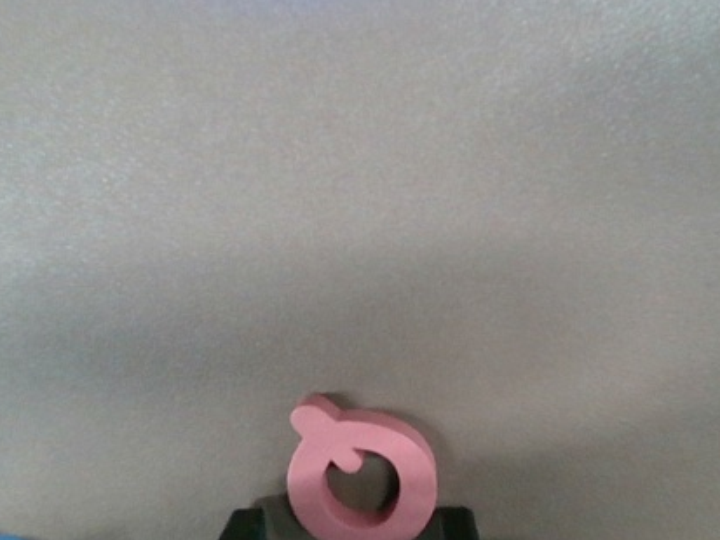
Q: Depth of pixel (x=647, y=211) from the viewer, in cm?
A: around 13.5cm
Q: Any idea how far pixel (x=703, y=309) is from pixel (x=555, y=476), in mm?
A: around 49mm
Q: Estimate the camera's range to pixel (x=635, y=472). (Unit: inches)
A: around 5.7in
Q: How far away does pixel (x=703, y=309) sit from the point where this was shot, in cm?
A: around 13.7cm
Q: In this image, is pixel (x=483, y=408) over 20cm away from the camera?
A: no
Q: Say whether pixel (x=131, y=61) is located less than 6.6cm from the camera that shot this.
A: no
